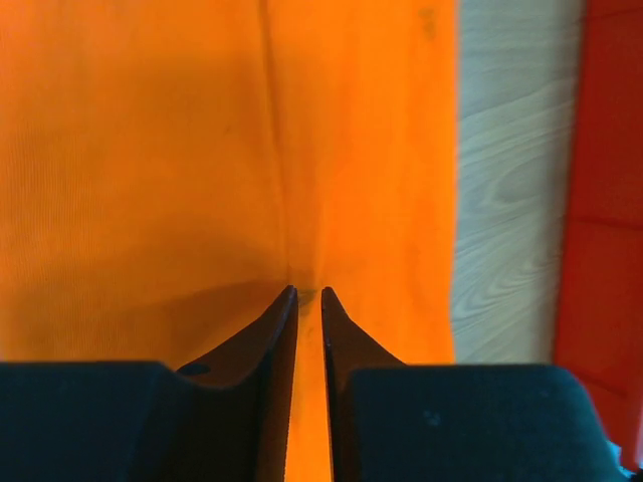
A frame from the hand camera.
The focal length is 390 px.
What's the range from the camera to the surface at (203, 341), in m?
0.150 meters

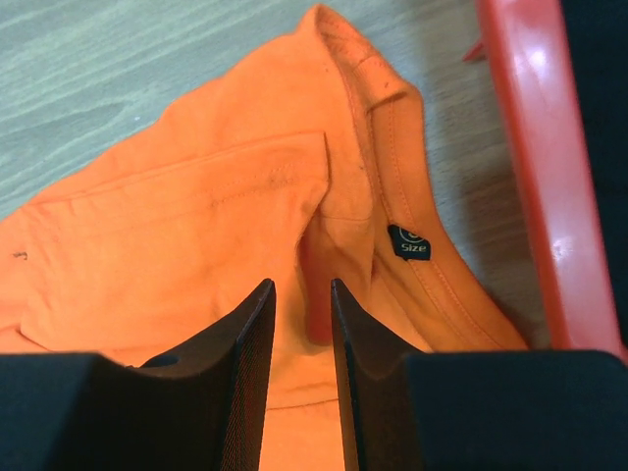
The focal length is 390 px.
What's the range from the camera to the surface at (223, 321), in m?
0.103 meters

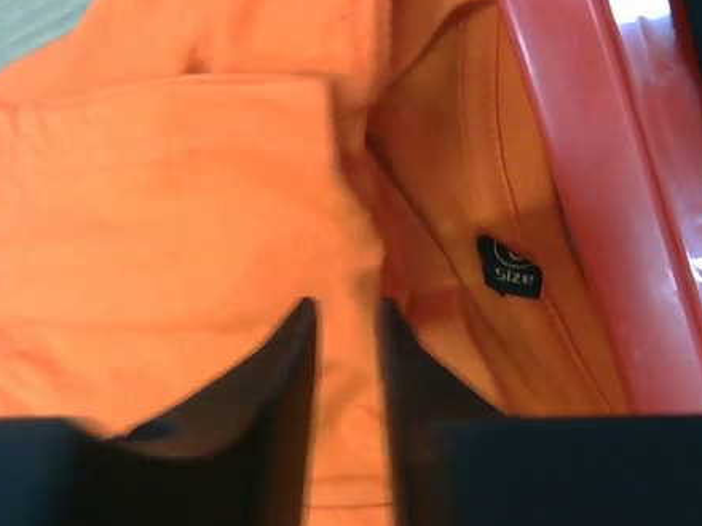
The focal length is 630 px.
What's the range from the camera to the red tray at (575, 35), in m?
0.086 meters

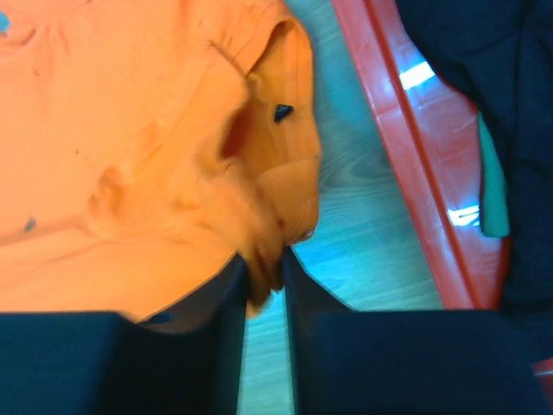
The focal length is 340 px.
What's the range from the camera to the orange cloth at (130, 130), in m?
0.280 meters

